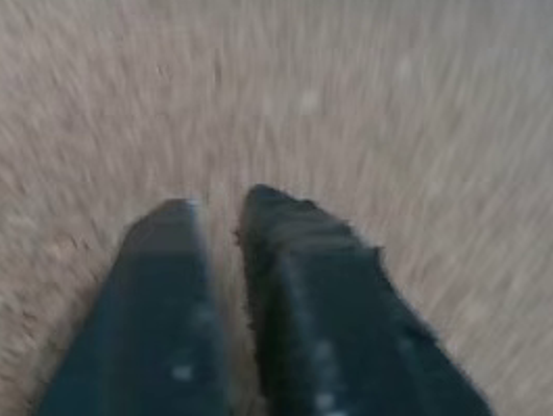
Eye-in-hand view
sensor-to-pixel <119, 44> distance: 14 cm.
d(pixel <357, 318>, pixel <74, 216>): 5 cm.
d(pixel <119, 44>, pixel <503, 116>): 8 cm.
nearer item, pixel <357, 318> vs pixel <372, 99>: Pixel <357, 318>.
